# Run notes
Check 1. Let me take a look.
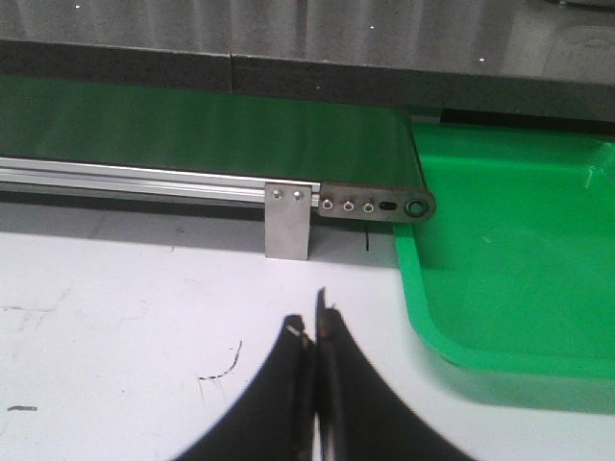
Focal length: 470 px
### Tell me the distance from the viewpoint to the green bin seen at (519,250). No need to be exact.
Approximately 39 cm

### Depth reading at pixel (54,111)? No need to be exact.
Approximately 40 cm

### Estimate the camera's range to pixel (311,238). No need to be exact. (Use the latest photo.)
Approximately 39 cm

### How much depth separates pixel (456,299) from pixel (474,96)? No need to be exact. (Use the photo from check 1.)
Approximately 14 cm

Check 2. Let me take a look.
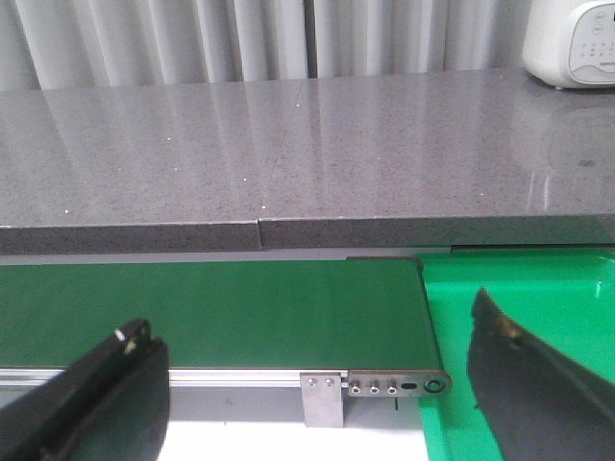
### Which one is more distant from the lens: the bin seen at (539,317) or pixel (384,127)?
Pixel (384,127)

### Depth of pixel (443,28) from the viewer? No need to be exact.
Approximately 102 cm

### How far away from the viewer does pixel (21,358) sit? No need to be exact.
Approximately 42 cm

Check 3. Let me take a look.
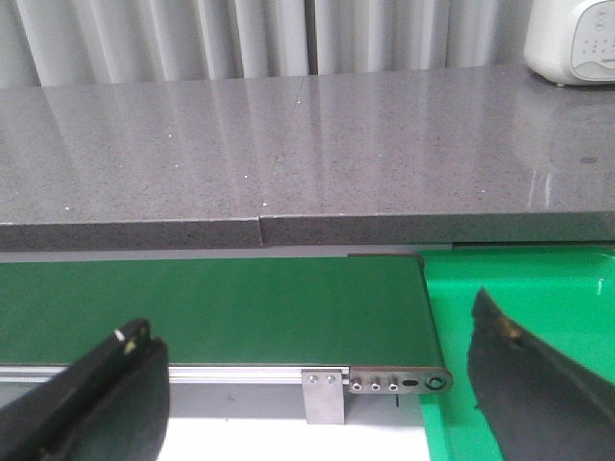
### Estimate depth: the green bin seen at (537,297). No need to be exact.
Approximately 53 cm

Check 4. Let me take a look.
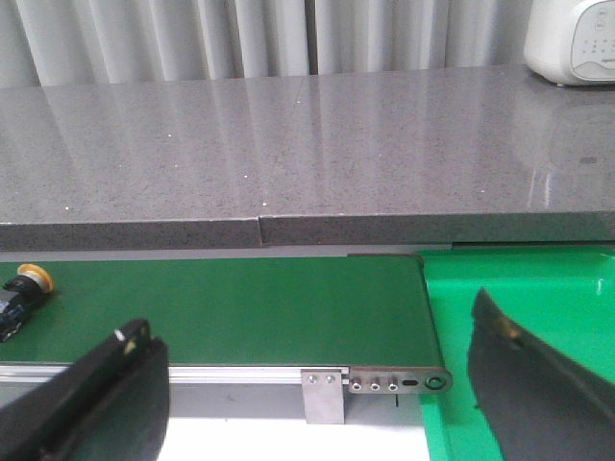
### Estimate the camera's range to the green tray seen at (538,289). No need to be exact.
Approximately 54 cm

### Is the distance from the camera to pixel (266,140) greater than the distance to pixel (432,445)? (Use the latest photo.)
Yes

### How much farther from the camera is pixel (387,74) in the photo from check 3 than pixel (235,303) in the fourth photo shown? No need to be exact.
57 cm

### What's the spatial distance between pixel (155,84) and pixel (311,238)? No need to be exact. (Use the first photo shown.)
Approximately 25 cm

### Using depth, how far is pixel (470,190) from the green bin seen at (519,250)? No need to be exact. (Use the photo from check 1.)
Approximately 9 cm

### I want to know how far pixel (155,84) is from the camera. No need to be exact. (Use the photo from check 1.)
Approximately 50 cm

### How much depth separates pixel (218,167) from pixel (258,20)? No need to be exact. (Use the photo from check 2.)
Approximately 35 cm

